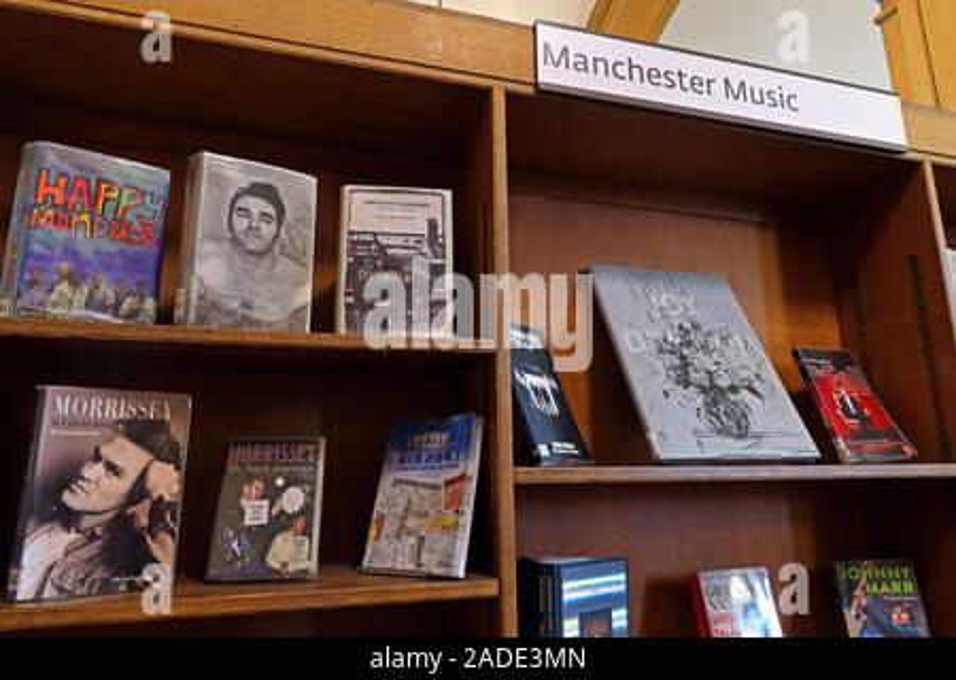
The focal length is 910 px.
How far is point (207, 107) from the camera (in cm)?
125.9
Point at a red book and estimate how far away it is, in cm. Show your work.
Pixel: (850, 409)
Edge pixels: (799, 347), (891, 460)
Apparent size = √((891 − 799)² + (460 − 347)²) = 146 px
True size ≈ 22.3 cm
Depth = focal length × true size ÷ apparent size = 910 × 22.3 ÷ 146 = 139.0 cm
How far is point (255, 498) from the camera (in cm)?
113.6
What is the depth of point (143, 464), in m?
1.07
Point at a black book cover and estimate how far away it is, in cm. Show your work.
Pixel: (544, 404)
Edge pixels: (517, 326), (566, 464)
Apparent size = √((566 − 517)² + (464 − 326)²) = 146 px
True size ≈ 20.7 cm
Depth = focal length × true size ÷ apparent size = 910 × 20.7 ÷ 146 = 129.0 cm
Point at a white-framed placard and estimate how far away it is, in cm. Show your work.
Pixel: (714, 90)
Edge pixels: (536, 52), (901, 124)
Apparent size = √((901 − 536)² + (124 − 52)²) = 372 px
True size ≈ 52.9 cm
Depth = focal length × true size ÷ apparent size = 910 × 52.9 ÷ 372 = 129.4 cm
